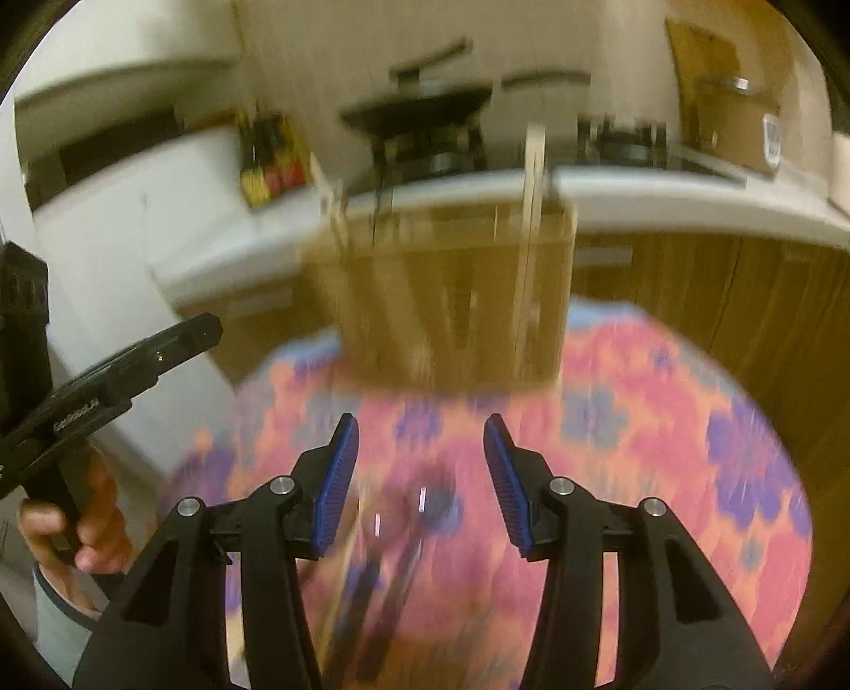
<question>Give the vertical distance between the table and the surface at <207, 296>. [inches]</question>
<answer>Roughly 1.8 in</answer>
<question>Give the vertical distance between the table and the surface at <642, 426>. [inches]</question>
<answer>Roughly 0.0 in</answer>
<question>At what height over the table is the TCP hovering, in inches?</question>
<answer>Roughly 4.1 in</answer>
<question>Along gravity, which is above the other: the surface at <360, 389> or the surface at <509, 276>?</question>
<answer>The surface at <509, 276></answer>
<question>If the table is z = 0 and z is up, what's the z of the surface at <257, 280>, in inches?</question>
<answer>Roughly 1.9 in</answer>
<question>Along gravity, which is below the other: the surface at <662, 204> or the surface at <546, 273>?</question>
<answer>The surface at <662, 204></answer>
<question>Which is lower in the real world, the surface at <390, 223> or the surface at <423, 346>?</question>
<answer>The surface at <423, 346></answer>
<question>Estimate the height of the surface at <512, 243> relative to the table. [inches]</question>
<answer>Roughly 5.3 in</answer>
